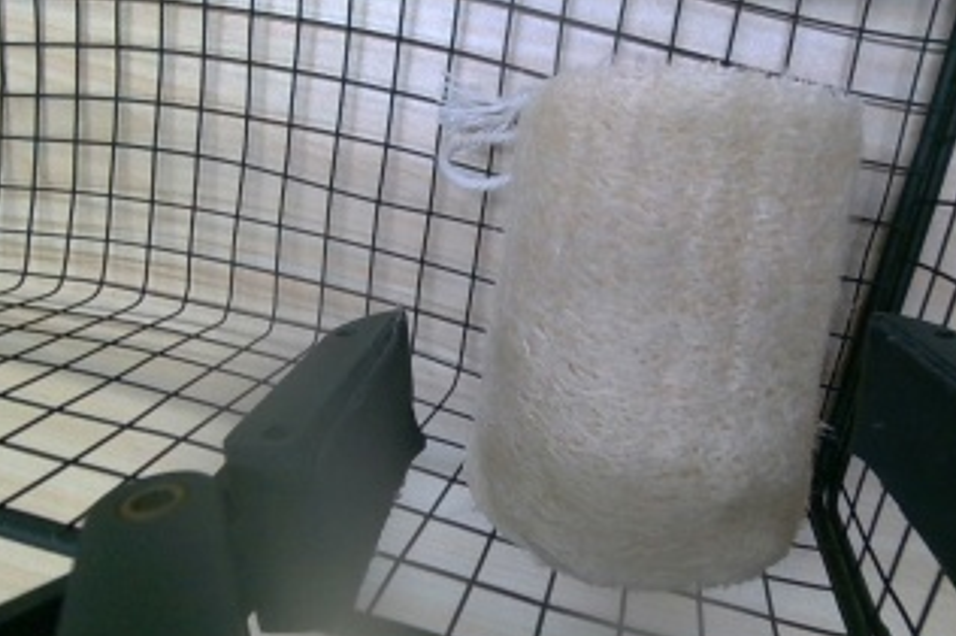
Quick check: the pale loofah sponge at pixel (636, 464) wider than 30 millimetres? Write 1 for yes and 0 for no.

1

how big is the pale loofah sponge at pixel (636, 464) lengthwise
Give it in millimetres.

About 78 millimetres.

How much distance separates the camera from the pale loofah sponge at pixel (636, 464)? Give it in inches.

Somewhere near 3.9 inches.

